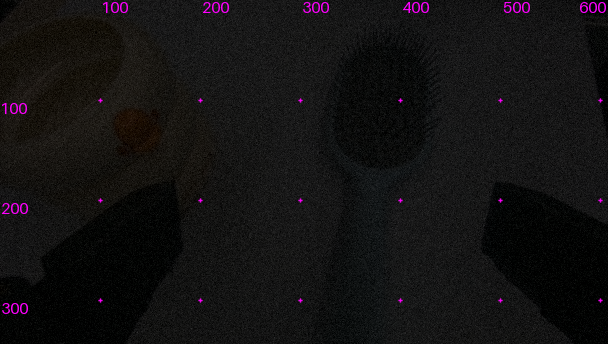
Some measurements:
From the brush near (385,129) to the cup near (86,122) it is 0.157 metres.
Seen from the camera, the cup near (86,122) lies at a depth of 0.130 metres.
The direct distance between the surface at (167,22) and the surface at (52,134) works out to 0.224 metres.
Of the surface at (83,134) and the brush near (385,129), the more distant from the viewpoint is the brush near (385,129).
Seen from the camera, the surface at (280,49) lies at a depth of 0.275 metres.
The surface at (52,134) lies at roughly 0.127 metres from the camera.
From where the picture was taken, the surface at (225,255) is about 0.199 metres away.
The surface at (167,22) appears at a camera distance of 0.305 metres.
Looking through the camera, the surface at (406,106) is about 0.198 metres away.
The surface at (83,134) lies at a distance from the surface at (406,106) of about 0.174 metres.
